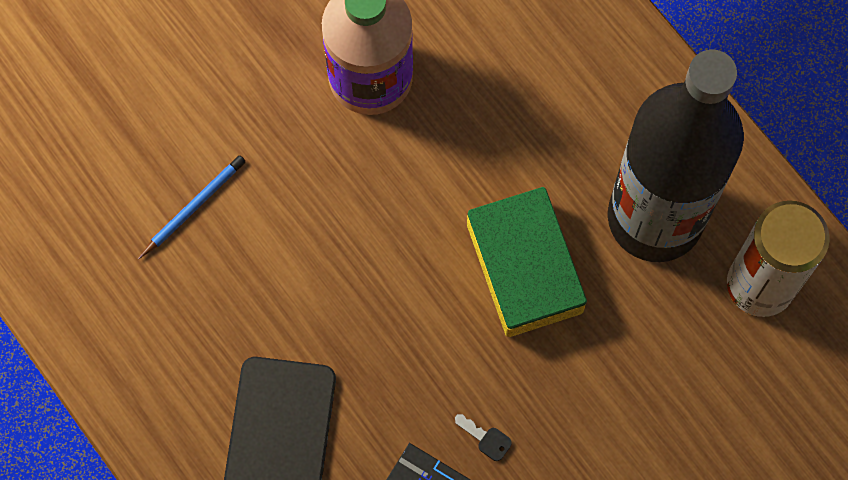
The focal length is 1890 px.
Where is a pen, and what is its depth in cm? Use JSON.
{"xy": [194, 204], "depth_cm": 146.4}
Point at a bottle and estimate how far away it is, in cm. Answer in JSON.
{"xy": [368, 53], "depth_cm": 138.8}
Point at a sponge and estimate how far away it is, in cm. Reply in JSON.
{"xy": [526, 262], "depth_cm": 142.5}
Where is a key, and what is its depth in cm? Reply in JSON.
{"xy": [486, 438], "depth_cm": 141.5}
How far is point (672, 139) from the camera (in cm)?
125.3
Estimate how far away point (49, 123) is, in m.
1.491
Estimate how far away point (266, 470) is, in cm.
140.4
